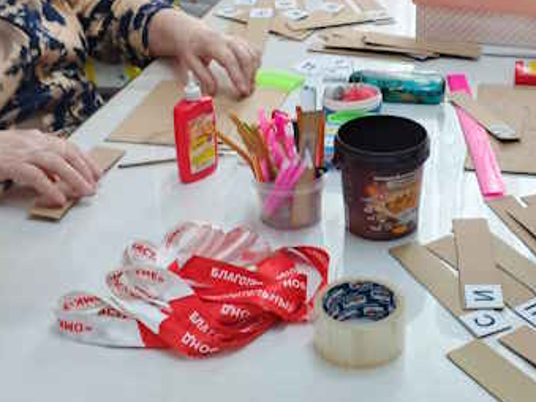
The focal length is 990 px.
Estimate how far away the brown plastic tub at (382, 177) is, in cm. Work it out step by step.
Opposite edges: (382, 113), (382, 241)
Actual size ≈ 15.7 cm
Apparent size = 241 - 113 = 128 px
Depth = focal length · actual size / apparent size = 990 · 15.7 / 128 = 121.4 cm
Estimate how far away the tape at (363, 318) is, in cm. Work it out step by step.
Opposite edges: (312, 323), (404, 323)
Actual size ≈ 9.4 cm
Apparent size = 404 - 312 = 92 px
Depth = focal length · actual size / apparent size = 990 · 9.4 / 92 = 101.2 cm
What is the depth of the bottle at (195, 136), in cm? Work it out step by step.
Opposite edges: (189, 76), (198, 182)
Actual size ≈ 14.1 cm
Apparent size = √((198 - 189)² + (182 - 76)²) = 106 px
Depth = focal length · actual size / apparent size = 990 · 14.1 / 106 = 131.7 cm
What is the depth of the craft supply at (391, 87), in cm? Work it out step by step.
Opposite edges: (348, 81), (445, 86)
Actual size ≈ 15.4 cm
Apparent size = √((445 - 348)² + (86 - 81)²) = 97 px
Depth = focal length · actual size / apparent size = 990 · 15.4 / 97 = 157.2 cm
